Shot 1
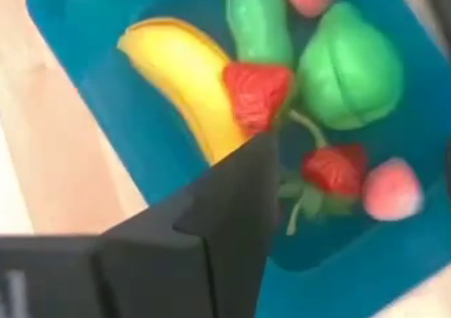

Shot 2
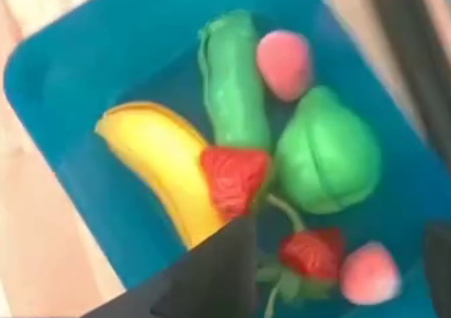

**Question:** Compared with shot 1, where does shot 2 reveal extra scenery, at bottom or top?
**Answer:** top

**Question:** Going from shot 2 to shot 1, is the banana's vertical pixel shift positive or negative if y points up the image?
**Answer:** positive

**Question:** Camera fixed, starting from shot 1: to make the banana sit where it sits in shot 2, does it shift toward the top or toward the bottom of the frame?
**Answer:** toward the bottom

